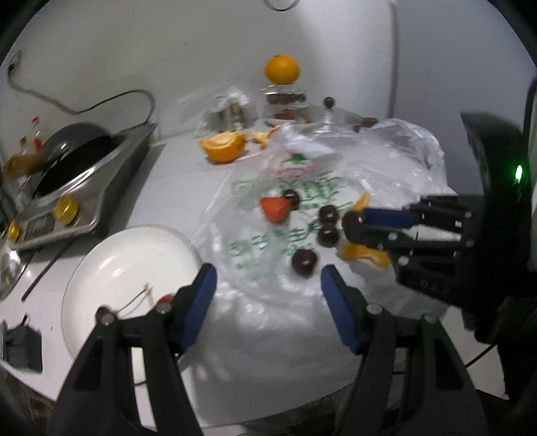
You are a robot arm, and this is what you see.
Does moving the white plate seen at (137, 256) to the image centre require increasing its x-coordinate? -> yes
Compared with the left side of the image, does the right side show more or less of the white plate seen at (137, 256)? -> less
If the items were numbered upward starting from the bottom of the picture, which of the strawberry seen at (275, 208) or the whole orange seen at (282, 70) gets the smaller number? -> the strawberry
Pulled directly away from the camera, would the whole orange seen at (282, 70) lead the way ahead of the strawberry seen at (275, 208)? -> yes
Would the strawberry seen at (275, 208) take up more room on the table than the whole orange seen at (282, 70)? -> no
